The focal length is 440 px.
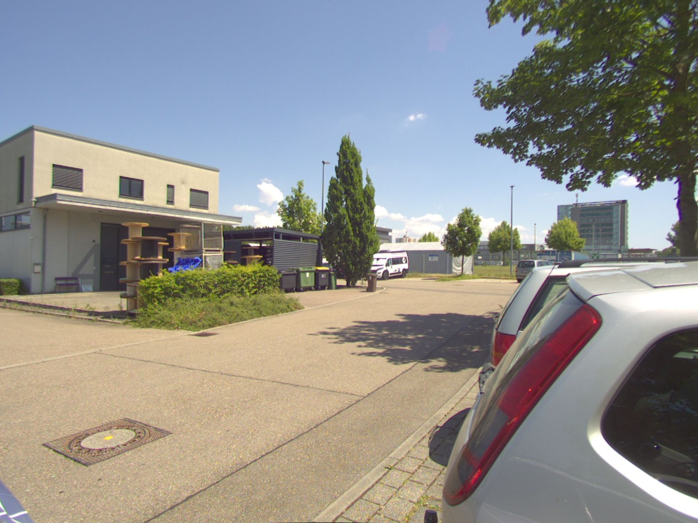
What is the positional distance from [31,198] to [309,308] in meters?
18.7

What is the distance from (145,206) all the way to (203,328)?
21369 mm

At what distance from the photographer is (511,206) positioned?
37788 millimetres

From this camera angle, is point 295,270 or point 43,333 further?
point 295,270

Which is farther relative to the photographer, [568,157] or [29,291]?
[29,291]

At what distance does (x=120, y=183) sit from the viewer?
2747 centimetres

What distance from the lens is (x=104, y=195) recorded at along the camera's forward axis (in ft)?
86.6

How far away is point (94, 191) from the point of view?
2589 cm

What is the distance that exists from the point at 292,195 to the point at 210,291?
21.6 metres

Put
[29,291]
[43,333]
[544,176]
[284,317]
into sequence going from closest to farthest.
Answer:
[43,333] < [544,176] < [284,317] < [29,291]

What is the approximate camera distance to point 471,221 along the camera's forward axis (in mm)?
38448

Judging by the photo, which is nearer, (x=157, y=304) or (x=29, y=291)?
(x=157, y=304)

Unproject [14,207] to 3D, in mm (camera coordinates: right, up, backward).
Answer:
(-19881, 3134, -24874)

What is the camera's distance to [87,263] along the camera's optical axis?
2561cm

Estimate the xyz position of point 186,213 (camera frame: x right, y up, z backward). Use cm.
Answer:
(-1054, 301, -2779)

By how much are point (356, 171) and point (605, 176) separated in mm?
17143

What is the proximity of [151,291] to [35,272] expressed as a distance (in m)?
16.8

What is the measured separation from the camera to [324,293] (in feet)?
78.3

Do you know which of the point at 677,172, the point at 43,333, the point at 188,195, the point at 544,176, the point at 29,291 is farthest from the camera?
the point at 188,195

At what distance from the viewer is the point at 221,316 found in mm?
11429

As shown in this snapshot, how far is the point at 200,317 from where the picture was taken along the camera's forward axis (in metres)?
10.7

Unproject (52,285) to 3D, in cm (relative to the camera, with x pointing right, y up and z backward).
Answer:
(-1692, -134, -2401)

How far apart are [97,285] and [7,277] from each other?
525cm
